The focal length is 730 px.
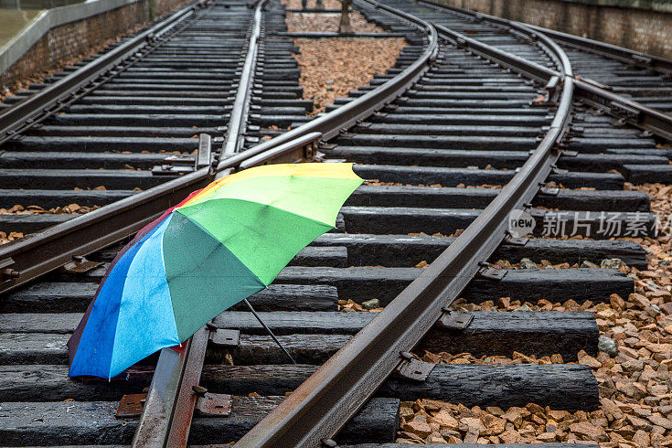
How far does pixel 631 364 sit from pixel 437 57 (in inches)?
314

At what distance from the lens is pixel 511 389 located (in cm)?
264

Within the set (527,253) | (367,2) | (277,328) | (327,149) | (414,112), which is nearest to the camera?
(277,328)

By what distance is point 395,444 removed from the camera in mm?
2303

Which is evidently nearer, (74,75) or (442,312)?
(442,312)

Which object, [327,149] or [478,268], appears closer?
[478,268]

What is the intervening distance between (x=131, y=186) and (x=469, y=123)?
10.5 ft

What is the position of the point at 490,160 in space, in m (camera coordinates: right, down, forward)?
(1.16, -0.48, 5.50)

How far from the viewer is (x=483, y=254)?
365 centimetres

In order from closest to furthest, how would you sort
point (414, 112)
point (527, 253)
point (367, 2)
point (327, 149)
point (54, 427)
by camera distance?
1. point (54, 427)
2. point (527, 253)
3. point (327, 149)
4. point (414, 112)
5. point (367, 2)

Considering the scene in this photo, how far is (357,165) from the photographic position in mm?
5256

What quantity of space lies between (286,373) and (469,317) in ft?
2.78

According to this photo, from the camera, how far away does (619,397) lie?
275cm

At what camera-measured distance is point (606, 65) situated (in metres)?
10.4

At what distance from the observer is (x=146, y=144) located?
5.89 meters

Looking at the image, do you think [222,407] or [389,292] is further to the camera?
[389,292]

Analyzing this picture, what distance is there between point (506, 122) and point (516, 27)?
8.14m

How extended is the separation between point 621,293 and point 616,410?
3.27ft

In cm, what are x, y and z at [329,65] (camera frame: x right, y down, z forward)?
(-9, -229, 1062)

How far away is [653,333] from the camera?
3.24 m

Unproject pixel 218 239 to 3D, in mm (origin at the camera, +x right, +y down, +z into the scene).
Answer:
(-374, 48, 2333)

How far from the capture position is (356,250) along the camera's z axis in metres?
3.89

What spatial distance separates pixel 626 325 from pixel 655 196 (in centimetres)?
217
